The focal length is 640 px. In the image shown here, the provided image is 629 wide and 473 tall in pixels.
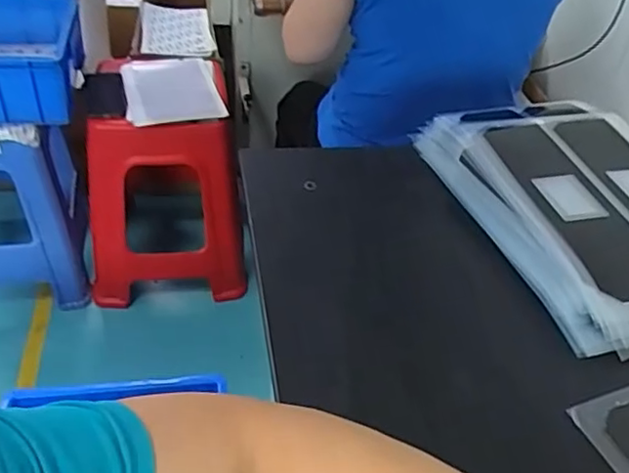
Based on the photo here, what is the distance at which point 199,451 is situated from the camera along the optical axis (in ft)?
1.25

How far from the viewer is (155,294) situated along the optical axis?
1.49 meters

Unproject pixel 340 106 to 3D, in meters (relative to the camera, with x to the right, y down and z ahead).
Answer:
(0.042, -0.214, 1.054)

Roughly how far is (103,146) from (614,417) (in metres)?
1.06

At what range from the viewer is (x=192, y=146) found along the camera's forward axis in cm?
127.1

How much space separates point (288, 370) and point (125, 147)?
34.27 inches

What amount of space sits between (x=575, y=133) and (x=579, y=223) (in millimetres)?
157

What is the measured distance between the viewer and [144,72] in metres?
1.37

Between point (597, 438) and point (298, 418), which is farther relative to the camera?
point (597, 438)

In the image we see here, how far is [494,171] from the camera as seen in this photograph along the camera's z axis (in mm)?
675

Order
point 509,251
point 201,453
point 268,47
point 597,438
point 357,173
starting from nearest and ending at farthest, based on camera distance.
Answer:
point 201,453
point 597,438
point 509,251
point 357,173
point 268,47

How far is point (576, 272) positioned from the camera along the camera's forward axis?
1.889 ft

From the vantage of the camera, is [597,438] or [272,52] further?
[272,52]

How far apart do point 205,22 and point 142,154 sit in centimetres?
47.9

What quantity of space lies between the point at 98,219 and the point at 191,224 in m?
0.34

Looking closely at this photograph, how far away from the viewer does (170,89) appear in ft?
4.45

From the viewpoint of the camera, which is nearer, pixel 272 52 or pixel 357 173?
pixel 357 173

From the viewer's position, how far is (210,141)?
1.27 m

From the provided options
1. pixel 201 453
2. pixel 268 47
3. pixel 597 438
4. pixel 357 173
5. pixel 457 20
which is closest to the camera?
pixel 201 453

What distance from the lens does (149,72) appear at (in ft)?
4.47

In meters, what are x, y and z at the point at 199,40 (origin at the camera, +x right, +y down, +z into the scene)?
(-0.283, -0.483, 1.589)

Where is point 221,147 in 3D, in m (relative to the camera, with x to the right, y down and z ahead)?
(-0.186, -0.178, 1.280)

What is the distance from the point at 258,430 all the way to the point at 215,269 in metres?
1.11
